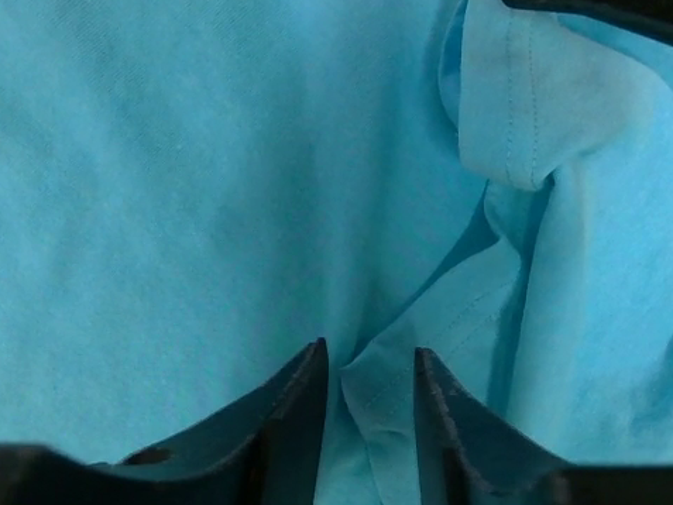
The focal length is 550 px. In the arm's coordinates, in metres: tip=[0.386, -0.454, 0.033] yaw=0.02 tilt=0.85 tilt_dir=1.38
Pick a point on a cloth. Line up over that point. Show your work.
Cloth: at (216, 162)
Spot straight below the gripper: (364, 353)
Gap right in the image ≈ -0.040 m
Gap up in the image ≈ 0.052 m
Image right, in the arm's axes = (cos(yaw), sin(yaw)) = (cos(0.02), sin(0.02)) = (1.000, 0.020)
Image up, in the arm's axes = (-sin(yaw), cos(yaw)) = (-0.020, 1.000)
Move = gap right × image right + gap up × image up = -0.040 × (1.000, 0.020) + 0.052 × (-0.020, 1.000) = (-0.041, 0.051) m
Goal = tip + move = (0.386, -0.454) + (-0.041, 0.051) = (0.345, -0.403) m
Distance to move = √((-0.041)² + 0.051²) = 0.065 m
Lined up already (within 0.02 m)? 0.065 ≥ 0.02, so no
